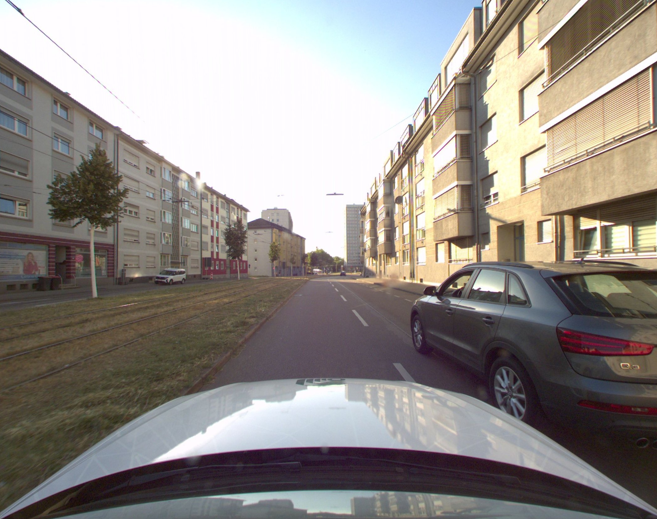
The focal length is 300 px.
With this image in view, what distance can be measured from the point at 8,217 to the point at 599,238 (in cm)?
3110

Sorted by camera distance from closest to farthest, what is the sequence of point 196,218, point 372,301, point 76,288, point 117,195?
point 372,301, point 117,195, point 76,288, point 196,218

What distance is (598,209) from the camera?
9.24 m

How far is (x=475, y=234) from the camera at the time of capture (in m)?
16.4

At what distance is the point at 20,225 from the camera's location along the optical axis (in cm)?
2013

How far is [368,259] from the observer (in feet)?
174

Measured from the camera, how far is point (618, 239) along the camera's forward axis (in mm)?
8920

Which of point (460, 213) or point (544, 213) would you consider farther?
point (460, 213)

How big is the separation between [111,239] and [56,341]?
27799 millimetres

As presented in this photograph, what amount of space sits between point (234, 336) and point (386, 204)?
3157cm

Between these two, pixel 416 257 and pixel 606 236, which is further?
pixel 416 257

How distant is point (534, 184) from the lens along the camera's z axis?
471 inches

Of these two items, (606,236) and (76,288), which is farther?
(76,288)

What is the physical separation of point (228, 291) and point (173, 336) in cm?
1387

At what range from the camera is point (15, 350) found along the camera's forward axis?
5351 mm

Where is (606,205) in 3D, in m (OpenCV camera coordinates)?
(7.92, -1.51, 8.98)

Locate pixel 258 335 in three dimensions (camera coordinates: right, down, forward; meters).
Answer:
(-1.64, 1.72, 6.85)

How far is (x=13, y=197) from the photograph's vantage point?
64.9ft

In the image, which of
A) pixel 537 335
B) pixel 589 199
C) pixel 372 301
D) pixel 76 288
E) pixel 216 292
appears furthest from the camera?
pixel 76 288

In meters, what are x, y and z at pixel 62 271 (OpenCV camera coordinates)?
(-22.08, 0.96, 24.02)

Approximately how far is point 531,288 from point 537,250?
10751 mm

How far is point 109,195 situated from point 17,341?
429 inches

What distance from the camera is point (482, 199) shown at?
15.7 m
